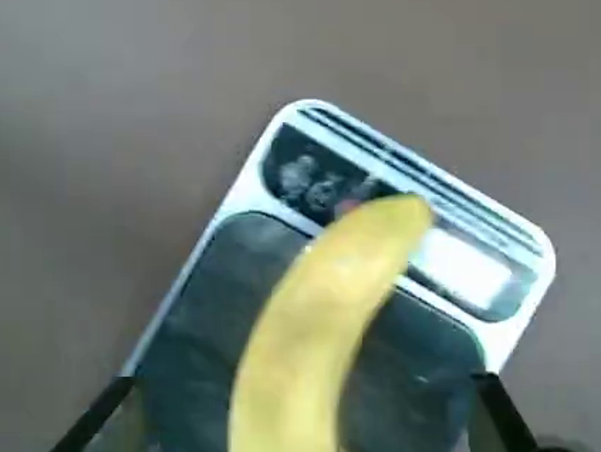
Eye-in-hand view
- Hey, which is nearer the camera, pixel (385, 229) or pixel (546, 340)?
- pixel (385, 229)
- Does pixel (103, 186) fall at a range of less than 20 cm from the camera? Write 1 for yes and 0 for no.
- 0
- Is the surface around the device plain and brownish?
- Yes, it is.
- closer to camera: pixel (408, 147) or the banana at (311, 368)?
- the banana at (311, 368)
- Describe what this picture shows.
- A slightly blurry view from above shows a yellow banana lying across a white and dark grey device that looks like a digital scale, on a plain brownish surface, with dark gripper parts at the lower edges.
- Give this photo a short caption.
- Banana on a digital scale
